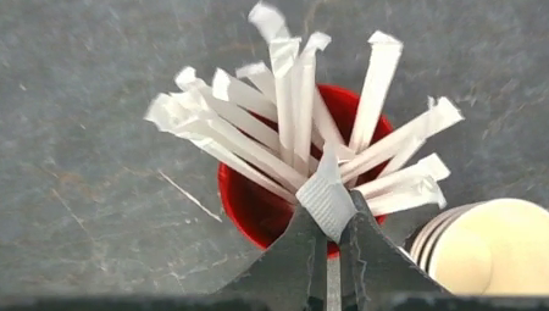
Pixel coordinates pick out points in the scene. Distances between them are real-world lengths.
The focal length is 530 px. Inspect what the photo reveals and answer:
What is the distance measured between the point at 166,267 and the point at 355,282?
39.3 centimetres

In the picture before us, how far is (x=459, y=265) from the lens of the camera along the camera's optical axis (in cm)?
28.4

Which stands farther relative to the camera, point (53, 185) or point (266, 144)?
point (53, 185)

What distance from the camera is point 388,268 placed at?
3.44 inches

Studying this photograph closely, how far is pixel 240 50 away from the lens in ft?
1.557

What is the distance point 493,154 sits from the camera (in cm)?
45.0

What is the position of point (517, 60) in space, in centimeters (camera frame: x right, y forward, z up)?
(22.4, 45.8, 8.8)

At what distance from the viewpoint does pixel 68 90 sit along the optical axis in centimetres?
47.9

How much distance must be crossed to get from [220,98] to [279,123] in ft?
0.110

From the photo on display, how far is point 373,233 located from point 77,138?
1.357 feet

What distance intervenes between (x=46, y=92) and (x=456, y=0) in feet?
1.228

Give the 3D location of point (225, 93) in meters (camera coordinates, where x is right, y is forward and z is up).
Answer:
(-0.023, 0.260, 0.030)

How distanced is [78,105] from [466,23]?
0.353 m

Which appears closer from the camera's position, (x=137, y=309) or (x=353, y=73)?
(x=137, y=309)

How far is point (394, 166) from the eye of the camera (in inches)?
12.06

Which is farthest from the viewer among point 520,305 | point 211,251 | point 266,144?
point 211,251

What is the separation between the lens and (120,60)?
0.480 m

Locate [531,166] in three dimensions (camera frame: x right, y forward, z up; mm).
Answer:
(230, 446, -10)

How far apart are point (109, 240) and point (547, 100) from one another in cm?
40.3

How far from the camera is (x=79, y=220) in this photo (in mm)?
465

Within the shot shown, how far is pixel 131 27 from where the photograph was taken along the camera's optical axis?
0.483 metres

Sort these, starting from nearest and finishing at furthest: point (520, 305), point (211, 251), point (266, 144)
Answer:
point (520, 305) < point (266, 144) < point (211, 251)

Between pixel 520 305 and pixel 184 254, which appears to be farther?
pixel 184 254
